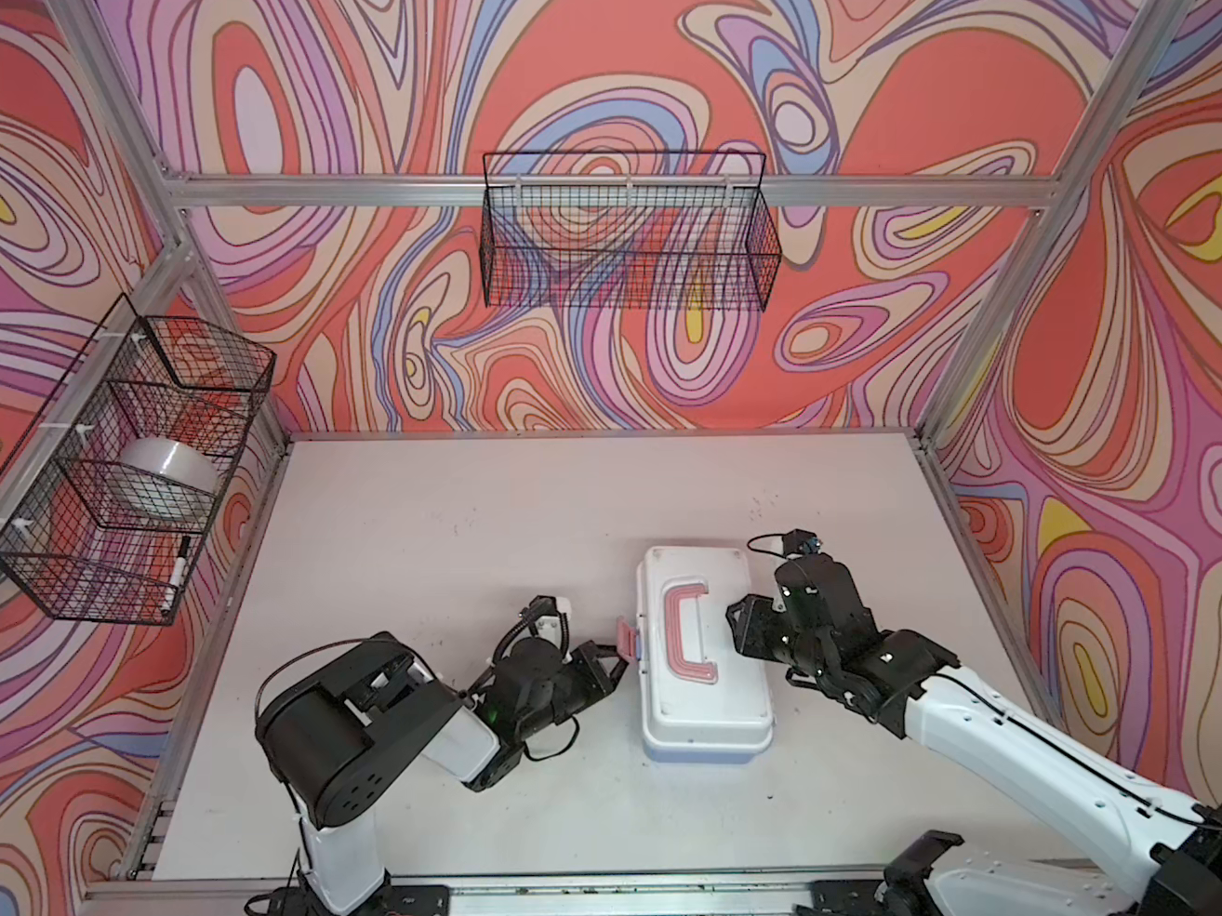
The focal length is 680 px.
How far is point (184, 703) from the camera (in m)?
0.959
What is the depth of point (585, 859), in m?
0.801
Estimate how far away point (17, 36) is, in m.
0.701
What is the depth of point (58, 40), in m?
0.756
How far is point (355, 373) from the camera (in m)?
1.178
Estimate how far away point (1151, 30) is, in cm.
77.5
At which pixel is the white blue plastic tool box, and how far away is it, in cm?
(704, 699), 79.0 cm
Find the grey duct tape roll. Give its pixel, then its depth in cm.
(183, 463), 75.1 cm
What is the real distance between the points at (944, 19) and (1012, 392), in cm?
53.7
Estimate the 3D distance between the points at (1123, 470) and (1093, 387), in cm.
12.4
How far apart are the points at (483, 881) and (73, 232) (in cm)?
87.5
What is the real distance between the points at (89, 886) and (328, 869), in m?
0.407
